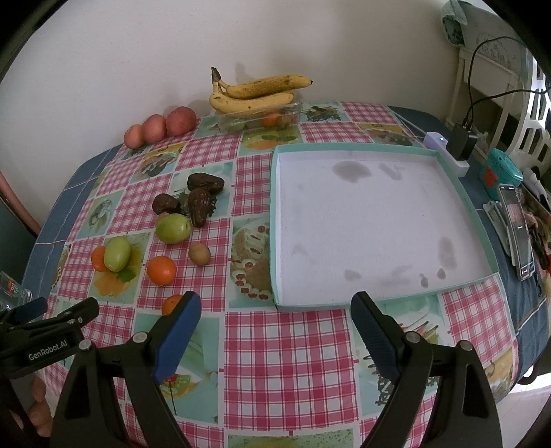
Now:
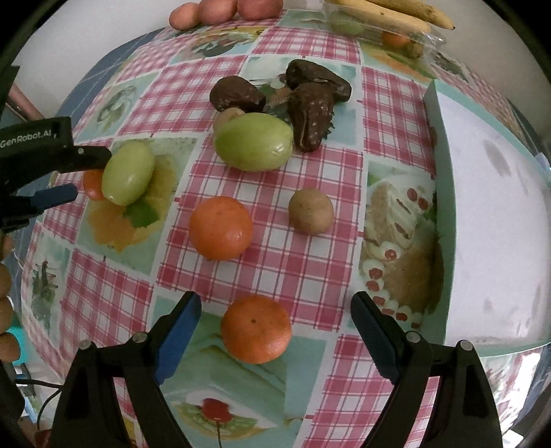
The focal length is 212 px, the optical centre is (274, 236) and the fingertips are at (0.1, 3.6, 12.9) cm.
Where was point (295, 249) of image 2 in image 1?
[197, 274]
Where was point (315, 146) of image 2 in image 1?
[202, 223]
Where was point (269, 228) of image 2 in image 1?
[185, 268]
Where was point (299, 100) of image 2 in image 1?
[190, 201]
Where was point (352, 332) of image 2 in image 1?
[233, 310]
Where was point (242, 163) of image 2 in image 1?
[168, 240]
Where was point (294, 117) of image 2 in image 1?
[190, 210]
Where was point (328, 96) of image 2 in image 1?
[203, 194]
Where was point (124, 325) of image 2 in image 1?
[119, 335]
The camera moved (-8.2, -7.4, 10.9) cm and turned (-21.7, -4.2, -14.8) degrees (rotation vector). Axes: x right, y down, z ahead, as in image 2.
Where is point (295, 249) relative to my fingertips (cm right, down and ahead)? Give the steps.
Same point in image 1: (197, 274)
Lens distortion: too large to triangulate
Estimated depth ≈ 12.6 cm
Right of the camera = (x - centre x) · depth / focal length = (295 - 274) · 12.6 / 212 = 1.2 cm
Down from the camera = (y - centre y) · depth / focal length = (249 - 236) · 12.6 / 212 = 0.8 cm
Offset = (right, down, depth) - fingertips = (1.2, 0.8, 12.6) - (0.1, 3.6, 12.9) = (1.1, -2.8, -0.3) cm
Would the fingertips close on that exact spot? no
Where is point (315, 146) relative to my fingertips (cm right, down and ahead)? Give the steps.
Same point in image 1: (202, 223)
Lens distortion: too large to triangulate
Estimated depth ≈ 12.7 cm
Right of the camera ≈ 2.6 cm
Down from the camera ≈ -5.9 cm
Offset = (right, down, depth) - fingertips = (2.6, -5.9, 12.7) - (0.1, 3.6, 12.9) = (2.5, -9.5, -0.2) cm
Would the fingertips close on that exact spot? no
